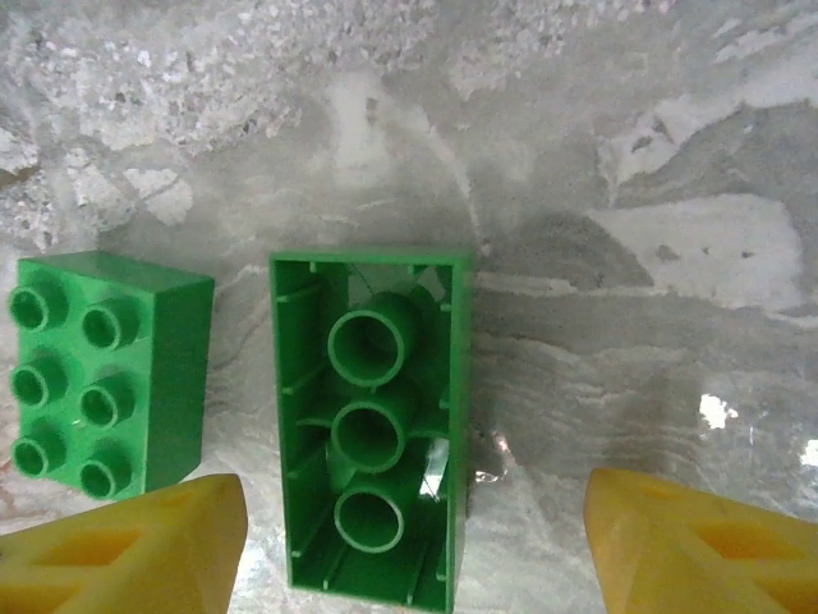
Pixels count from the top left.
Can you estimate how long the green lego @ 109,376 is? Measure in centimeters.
around 5.1 centimeters
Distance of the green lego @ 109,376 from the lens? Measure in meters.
around 0.098 meters
